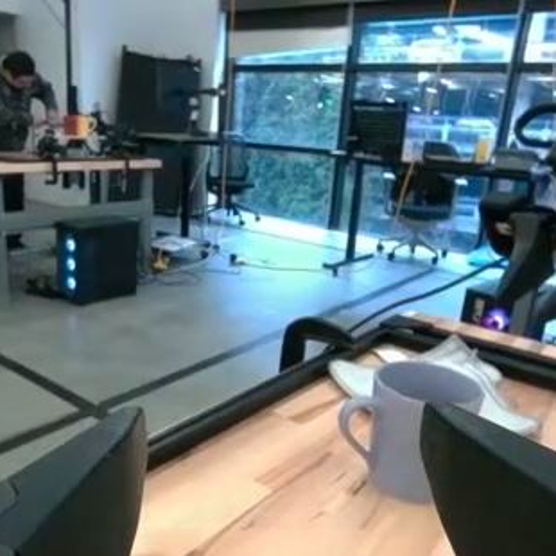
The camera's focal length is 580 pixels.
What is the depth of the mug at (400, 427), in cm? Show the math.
Actual span ≈ 11.8 cm
Endpoints: (371, 482), (433, 365)
Span in the image = √((433 − 371)² + (482 − 365)²) = 132 px
Depth = focal length × actual span ÷ span in the image = 580 × 11.8 ÷ 132 = 51.8 cm
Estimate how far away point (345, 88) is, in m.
4.917
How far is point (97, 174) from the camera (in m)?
3.734
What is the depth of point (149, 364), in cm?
270.7
